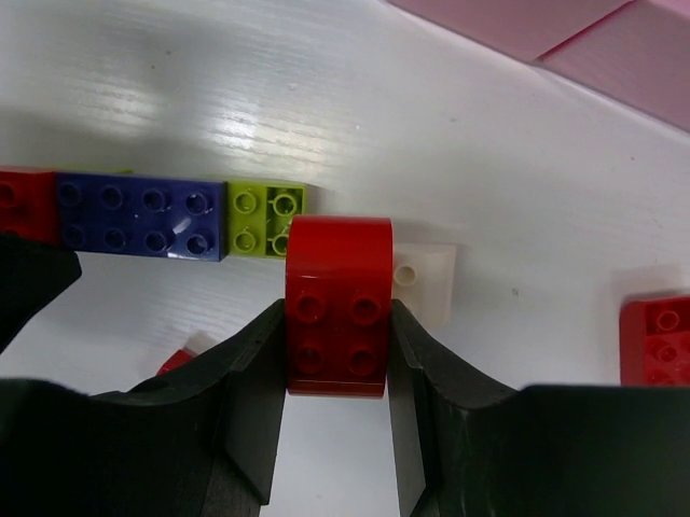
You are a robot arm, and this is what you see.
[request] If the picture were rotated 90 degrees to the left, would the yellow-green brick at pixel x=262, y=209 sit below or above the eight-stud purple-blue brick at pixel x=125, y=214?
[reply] above
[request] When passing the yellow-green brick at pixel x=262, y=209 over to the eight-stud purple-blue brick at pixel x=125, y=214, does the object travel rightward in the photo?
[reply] no
